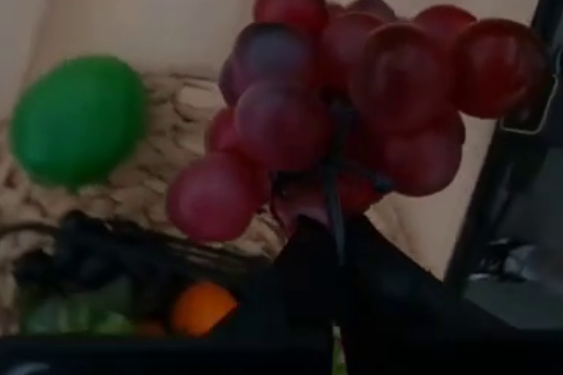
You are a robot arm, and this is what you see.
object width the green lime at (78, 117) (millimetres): 82
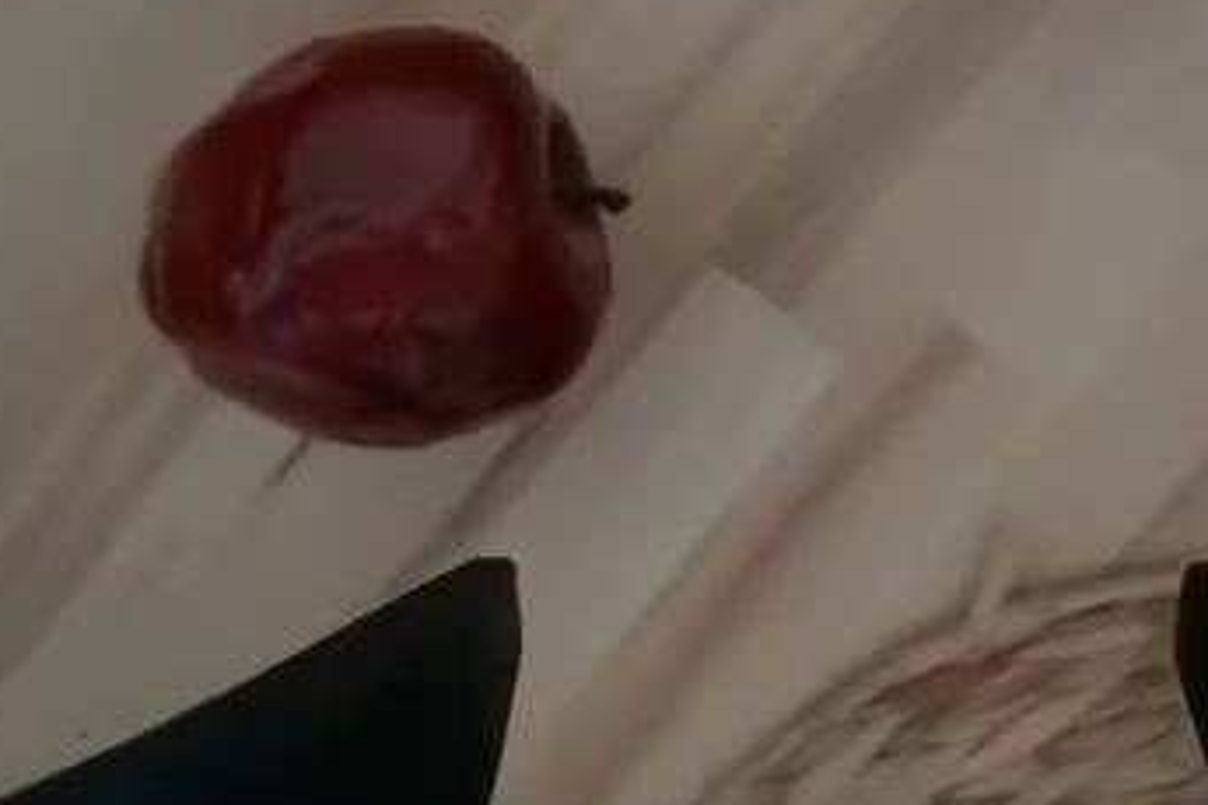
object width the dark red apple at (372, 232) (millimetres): 80
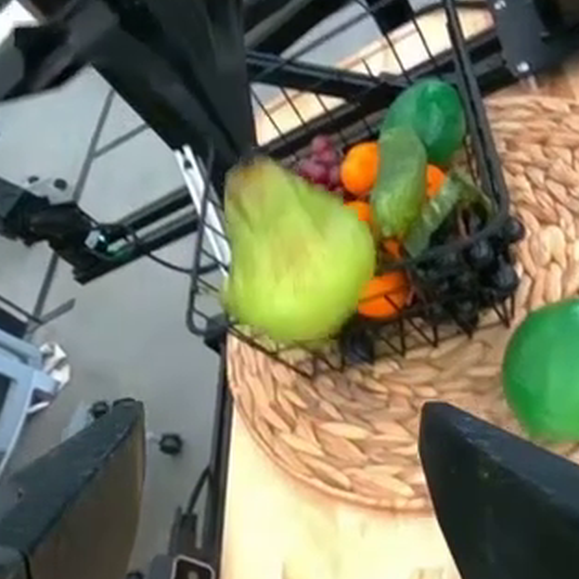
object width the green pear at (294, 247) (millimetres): 67
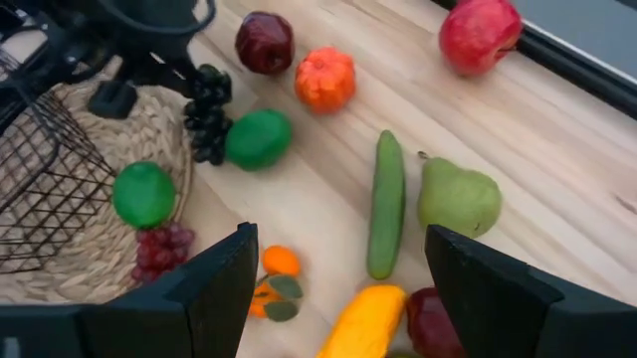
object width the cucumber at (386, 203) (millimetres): 36
